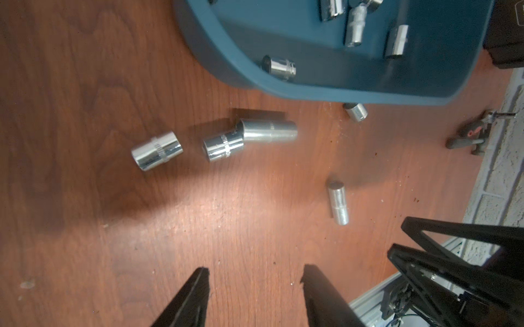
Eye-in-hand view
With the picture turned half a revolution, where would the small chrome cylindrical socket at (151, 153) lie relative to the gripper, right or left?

Right

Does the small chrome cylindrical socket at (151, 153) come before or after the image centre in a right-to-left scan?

After

